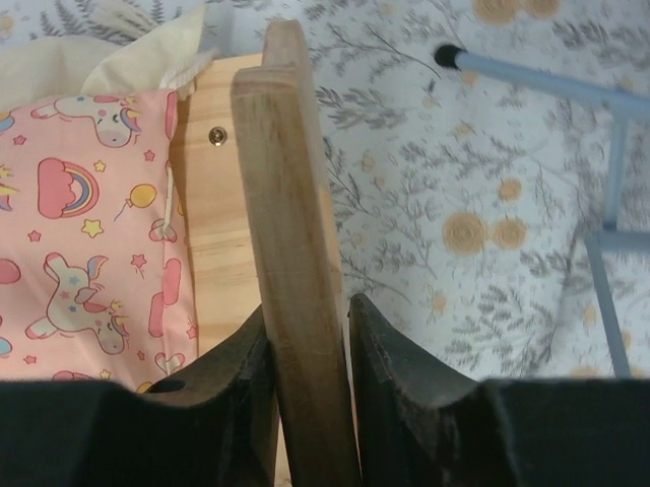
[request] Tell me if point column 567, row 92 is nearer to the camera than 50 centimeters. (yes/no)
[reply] Yes.
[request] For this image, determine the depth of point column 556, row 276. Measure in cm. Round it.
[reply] Roughly 40 centimeters from the viewpoint.
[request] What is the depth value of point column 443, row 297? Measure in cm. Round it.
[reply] Depth: 40 centimeters.
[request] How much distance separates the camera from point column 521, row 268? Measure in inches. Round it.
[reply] It's 16 inches away.
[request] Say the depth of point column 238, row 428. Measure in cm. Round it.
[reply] It's about 6 centimeters away.
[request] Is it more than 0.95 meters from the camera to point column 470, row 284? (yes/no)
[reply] No.
